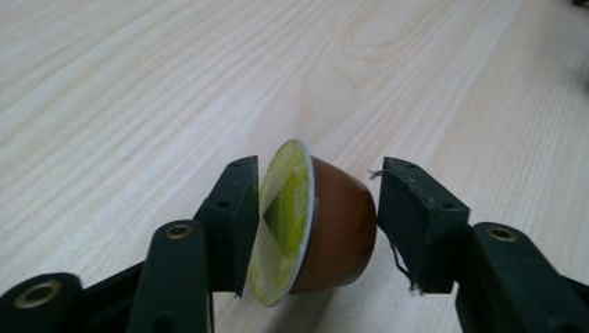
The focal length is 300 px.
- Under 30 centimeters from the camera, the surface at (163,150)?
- yes
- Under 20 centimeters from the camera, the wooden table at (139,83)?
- yes
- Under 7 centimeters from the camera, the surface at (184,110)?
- no
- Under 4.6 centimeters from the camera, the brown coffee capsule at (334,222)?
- no
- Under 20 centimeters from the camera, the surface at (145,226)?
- yes
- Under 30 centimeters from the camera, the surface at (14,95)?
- yes
